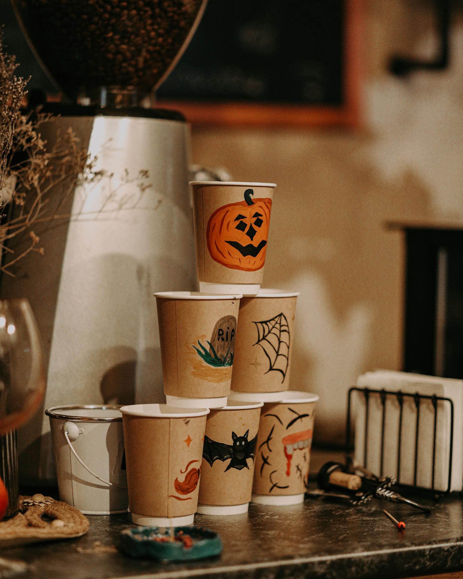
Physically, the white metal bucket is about 10.7 cm in length.
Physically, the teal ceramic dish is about 8.3 cm in length.
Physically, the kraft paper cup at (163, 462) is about 11.1 cm in length.
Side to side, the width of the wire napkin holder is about 13.6 cm.
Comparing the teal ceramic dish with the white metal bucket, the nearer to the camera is the teal ceramic dish.
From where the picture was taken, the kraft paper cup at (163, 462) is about 109.9 cm away.
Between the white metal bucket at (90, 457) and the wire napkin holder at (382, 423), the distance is 32.7 cm.
